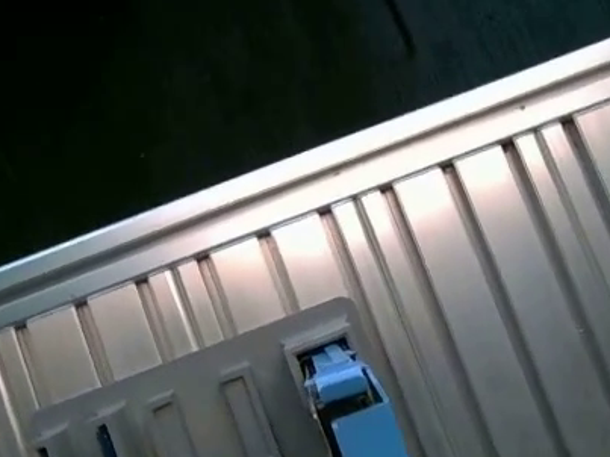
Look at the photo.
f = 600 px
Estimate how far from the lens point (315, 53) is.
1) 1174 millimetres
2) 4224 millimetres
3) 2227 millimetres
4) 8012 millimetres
1
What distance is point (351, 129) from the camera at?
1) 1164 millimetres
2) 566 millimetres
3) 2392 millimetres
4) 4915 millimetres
1
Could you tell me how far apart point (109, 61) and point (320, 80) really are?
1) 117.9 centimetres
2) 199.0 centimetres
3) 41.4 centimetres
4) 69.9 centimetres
3
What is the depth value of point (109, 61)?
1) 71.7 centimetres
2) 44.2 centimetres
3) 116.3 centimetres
3
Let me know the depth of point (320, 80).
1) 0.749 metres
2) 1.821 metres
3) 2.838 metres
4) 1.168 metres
4
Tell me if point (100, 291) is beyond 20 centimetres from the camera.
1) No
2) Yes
2
